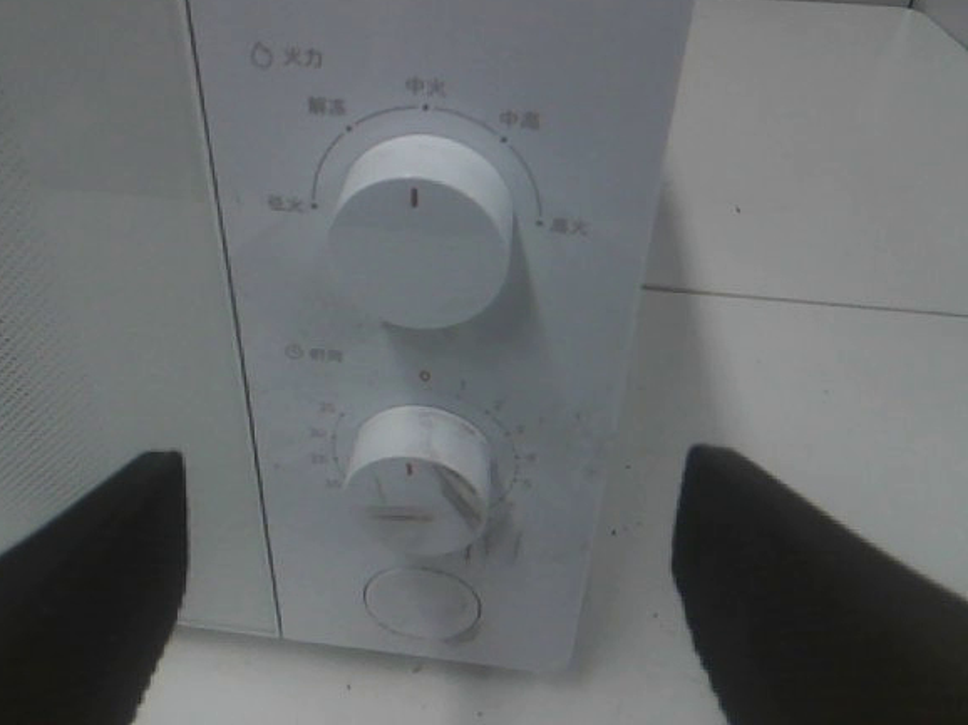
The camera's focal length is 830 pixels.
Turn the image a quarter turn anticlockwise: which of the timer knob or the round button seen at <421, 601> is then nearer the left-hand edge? the timer knob
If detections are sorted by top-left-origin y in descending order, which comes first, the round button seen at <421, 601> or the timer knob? the round button
